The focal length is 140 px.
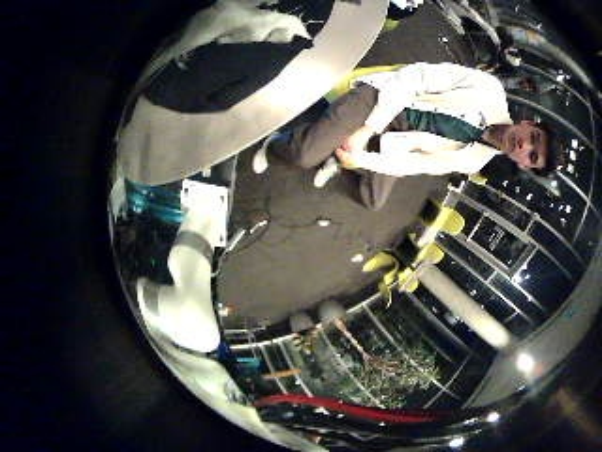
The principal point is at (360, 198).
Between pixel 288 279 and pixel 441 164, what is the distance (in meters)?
1.95

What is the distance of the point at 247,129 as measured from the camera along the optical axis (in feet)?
0.65

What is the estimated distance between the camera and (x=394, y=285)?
3745 millimetres

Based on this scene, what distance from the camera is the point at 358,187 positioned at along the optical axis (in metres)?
0.82

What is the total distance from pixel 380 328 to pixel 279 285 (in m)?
2.56

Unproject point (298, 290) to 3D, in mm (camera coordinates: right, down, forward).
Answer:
(-909, 1318, 1701)

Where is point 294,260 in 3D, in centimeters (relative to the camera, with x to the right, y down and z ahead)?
(-74.7, 68.7, 140.9)

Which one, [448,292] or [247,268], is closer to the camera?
[247,268]

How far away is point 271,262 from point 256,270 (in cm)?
19.8

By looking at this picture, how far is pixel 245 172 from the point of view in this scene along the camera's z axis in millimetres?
787

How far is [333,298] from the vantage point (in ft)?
7.89

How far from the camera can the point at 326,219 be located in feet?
4.60

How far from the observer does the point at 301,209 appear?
1.19 meters

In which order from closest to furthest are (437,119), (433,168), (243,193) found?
(437,119)
(433,168)
(243,193)

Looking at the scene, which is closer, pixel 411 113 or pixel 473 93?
pixel 473 93

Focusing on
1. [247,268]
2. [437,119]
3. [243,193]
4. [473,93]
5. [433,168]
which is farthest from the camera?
[247,268]

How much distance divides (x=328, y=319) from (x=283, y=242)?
1804mm

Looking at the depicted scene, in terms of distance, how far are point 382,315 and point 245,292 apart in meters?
4.06

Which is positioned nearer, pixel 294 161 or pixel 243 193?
pixel 294 161

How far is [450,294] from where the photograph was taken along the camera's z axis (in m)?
2.38

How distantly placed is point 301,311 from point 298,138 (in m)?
2.93

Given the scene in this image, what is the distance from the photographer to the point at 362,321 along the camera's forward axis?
3.05 metres

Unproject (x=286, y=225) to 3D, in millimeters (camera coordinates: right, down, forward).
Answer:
(-669, 232, 1168)
